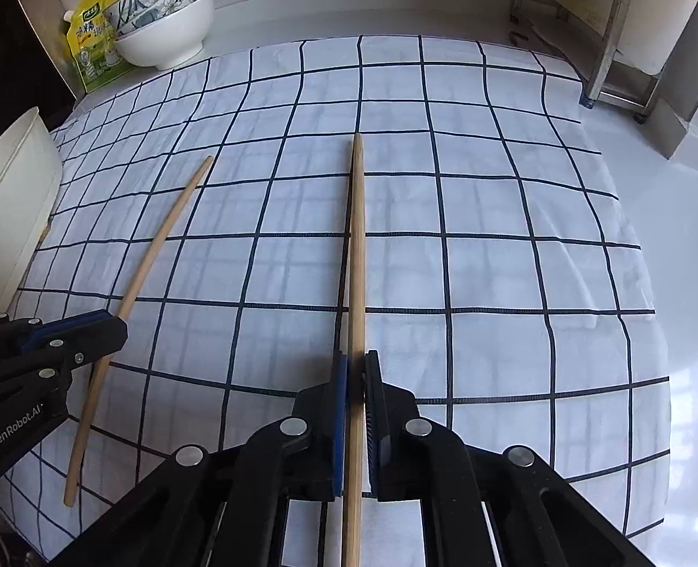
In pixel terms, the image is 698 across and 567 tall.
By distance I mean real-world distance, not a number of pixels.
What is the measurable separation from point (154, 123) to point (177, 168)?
91mm

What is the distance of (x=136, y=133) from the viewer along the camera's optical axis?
0.758ft

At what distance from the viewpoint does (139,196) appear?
19.0 cm

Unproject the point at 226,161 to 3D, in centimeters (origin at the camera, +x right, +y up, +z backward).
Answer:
(-7.9, 7.9, -19.3)

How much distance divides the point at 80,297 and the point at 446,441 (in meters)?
0.219

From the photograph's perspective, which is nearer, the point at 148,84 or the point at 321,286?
the point at 321,286

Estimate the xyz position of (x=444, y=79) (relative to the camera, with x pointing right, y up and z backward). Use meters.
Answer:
(0.070, 0.151, -0.202)

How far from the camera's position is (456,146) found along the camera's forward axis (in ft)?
0.580

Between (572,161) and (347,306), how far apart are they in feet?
0.557

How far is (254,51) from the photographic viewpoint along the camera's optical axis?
0.220 m

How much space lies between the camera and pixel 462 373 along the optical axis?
0.405ft

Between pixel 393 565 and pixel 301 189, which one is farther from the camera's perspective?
pixel 301 189

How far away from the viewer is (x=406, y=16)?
0.959 ft

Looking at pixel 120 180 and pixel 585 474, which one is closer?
pixel 585 474

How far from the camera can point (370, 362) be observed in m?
0.109

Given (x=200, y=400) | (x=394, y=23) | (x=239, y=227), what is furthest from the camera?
(x=394, y=23)

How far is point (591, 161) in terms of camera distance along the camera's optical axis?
164 mm

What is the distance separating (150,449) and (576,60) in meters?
0.425

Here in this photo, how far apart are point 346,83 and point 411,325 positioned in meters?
0.188

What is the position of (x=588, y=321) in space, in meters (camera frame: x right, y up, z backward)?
(0.112, -0.018, -0.123)

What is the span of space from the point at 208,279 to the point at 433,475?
0.453 feet

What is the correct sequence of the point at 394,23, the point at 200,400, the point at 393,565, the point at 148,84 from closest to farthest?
the point at 393,565 < the point at 200,400 < the point at 148,84 < the point at 394,23

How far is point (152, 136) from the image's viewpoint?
22.4 centimetres
